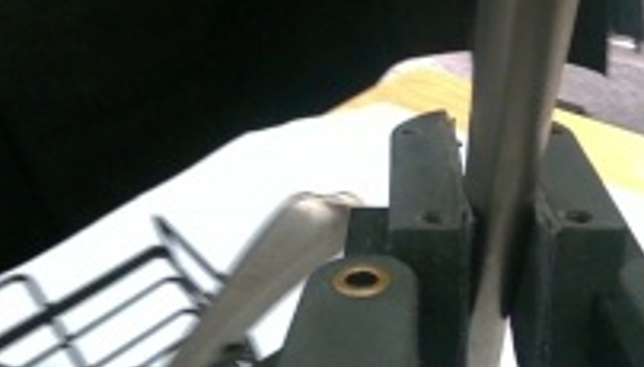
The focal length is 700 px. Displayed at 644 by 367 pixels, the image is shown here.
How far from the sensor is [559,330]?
79mm

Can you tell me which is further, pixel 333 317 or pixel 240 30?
pixel 240 30

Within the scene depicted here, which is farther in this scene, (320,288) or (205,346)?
(205,346)

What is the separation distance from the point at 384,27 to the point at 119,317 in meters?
1.257

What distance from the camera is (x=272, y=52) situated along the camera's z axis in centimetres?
145.6

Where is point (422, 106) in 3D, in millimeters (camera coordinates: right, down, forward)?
(96, -73, 650)

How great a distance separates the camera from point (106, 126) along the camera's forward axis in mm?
1295

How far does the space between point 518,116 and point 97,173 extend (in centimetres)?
131.5

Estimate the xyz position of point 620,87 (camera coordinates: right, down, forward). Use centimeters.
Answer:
(80.9, -25.8, 178.4)

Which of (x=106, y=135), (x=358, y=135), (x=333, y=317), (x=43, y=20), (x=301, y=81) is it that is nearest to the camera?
(x=333, y=317)

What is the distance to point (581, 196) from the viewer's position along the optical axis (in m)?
0.081

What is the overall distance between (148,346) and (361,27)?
1.238 m

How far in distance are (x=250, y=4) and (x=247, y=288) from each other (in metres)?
1.246

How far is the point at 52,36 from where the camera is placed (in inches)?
46.82

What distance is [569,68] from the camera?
6.344 ft

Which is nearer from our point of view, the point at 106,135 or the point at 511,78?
the point at 511,78

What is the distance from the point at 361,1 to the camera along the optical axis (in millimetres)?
1563

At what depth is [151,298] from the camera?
1.612ft

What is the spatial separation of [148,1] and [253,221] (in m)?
0.847

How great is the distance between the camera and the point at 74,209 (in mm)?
1321

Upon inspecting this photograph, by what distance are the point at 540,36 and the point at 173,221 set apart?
51.3 centimetres

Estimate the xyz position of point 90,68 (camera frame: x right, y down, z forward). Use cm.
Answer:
(-39.2, -20.0, 124.1)

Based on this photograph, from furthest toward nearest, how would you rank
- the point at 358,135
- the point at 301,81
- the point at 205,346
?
the point at 301,81, the point at 358,135, the point at 205,346
